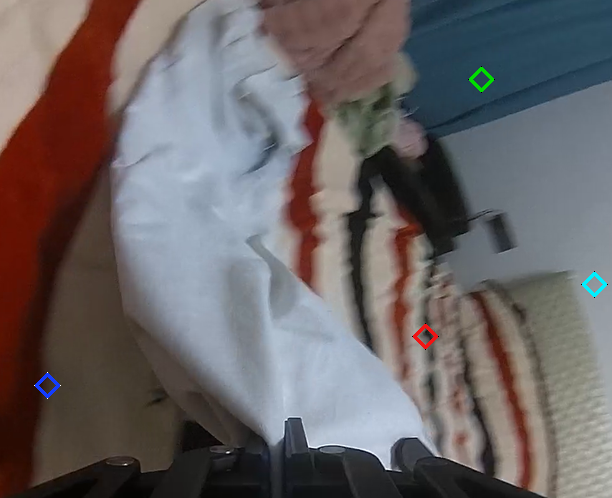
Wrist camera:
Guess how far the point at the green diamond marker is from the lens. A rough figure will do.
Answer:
2134 millimetres
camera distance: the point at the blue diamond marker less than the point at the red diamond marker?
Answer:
Yes
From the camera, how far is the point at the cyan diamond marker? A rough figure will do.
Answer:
1701 millimetres
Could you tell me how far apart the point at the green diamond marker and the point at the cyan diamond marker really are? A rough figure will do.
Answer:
1128 millimetres
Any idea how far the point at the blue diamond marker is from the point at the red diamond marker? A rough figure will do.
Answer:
968 millimetres
